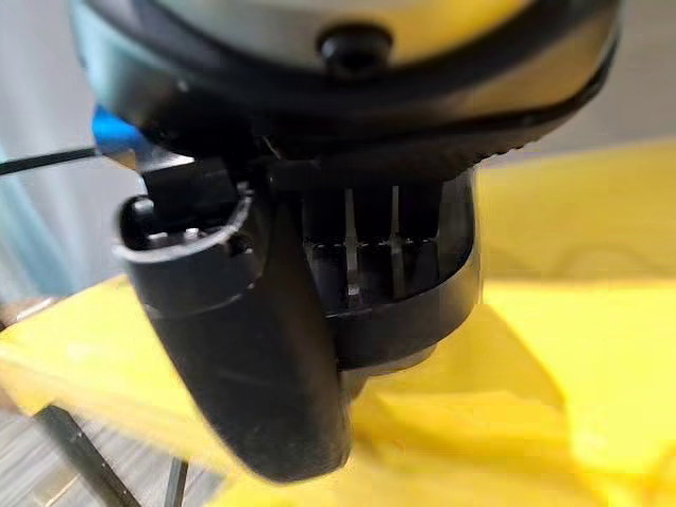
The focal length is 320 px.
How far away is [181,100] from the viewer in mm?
49

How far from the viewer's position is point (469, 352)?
0.393 feet

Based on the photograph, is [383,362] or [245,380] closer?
[245,380]

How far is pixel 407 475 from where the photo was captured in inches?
3.46

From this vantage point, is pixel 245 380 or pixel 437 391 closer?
pixel 245 380

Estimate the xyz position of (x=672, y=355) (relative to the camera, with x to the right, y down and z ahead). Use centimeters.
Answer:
(10.2, 2.7, 9.5)

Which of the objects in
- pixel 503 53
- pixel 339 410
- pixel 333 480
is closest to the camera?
pixel 503 53

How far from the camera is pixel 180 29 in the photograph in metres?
0.041

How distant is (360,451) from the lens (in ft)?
0.312

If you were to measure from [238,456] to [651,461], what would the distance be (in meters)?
0.098

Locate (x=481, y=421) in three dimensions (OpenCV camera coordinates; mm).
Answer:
(41, 45, 92)

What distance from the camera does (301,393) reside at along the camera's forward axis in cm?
6.4

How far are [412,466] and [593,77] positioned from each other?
3.77 inches

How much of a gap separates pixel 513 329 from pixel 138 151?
133 mm

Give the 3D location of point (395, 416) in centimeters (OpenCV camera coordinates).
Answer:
(1.8, 4.7, 9.9)

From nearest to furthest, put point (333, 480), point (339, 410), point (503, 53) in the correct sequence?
point (503, 53) → point (339, 410) → point (333, 480)

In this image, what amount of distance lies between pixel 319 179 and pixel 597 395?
0.101m

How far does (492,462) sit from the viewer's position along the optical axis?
8.4 cm

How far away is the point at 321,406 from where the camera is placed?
0.068 metres

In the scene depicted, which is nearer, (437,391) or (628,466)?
(628,466)

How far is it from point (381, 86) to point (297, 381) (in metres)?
0.054

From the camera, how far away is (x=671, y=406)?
0.084m
